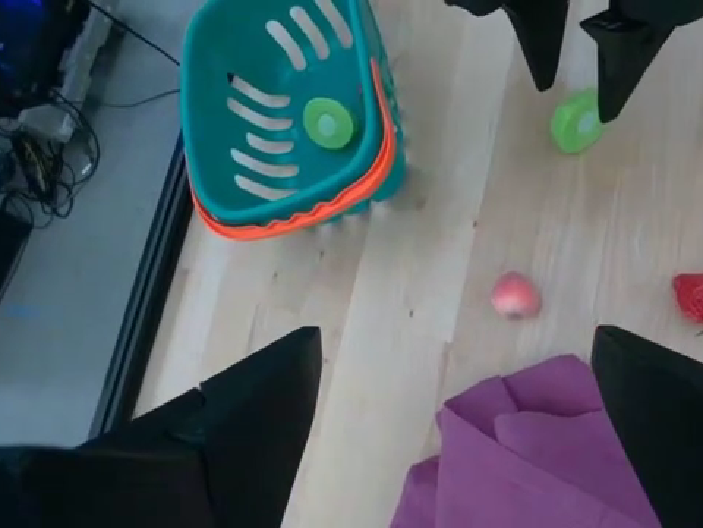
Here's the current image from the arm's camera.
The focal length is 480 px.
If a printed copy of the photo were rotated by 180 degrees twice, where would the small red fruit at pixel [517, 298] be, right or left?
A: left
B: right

B

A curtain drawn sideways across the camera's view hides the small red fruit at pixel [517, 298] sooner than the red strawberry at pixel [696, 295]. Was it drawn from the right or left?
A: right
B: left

B

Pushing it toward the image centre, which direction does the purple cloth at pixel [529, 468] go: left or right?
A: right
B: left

B

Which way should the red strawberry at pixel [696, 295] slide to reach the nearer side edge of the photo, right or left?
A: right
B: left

A

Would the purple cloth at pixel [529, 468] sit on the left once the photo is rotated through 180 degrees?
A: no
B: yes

B

